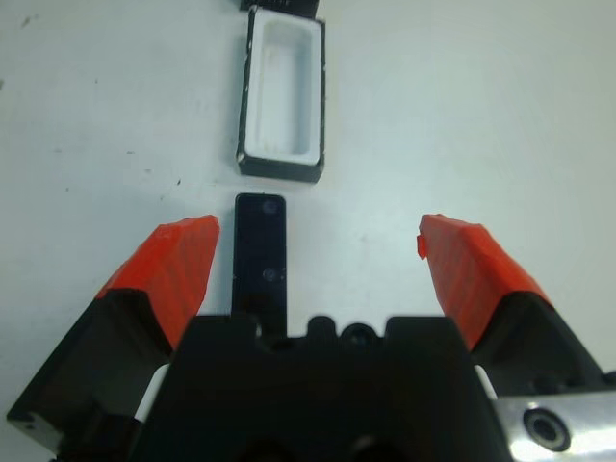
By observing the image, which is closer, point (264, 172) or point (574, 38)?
point (264, 172)

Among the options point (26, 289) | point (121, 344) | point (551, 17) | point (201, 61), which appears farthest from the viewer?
point (551, 17)

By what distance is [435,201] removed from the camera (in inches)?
7.91

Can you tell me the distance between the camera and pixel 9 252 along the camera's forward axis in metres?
0.137

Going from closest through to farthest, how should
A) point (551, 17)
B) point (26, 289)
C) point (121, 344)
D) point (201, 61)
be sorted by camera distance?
point (121, 344) < point (26, 289) < point (201, 61) < point (551, 17)

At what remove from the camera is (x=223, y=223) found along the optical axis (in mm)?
165

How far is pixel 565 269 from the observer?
0.710ft

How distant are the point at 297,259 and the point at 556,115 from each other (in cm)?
26.7

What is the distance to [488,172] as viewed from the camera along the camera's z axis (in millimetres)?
218

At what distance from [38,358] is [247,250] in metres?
0.109

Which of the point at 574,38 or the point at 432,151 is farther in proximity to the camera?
the point at 574,38

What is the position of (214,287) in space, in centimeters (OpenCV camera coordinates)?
(-5.6, 2.1, 15.7)

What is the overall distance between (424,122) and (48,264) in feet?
0.811

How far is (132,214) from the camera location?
0.507 feet

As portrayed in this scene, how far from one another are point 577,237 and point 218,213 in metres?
0.272

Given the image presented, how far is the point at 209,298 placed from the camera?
155mm

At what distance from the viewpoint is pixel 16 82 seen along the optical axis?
6.02 inches

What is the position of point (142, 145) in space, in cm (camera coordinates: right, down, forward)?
(-9.9, -5.9, 16.3)

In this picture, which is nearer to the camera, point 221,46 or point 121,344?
point 121,344

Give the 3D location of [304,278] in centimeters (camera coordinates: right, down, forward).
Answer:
(-0.8, 1.7, 16.9)

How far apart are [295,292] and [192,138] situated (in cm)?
11.0

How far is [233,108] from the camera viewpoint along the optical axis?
18.0 cm

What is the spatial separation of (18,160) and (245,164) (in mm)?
118
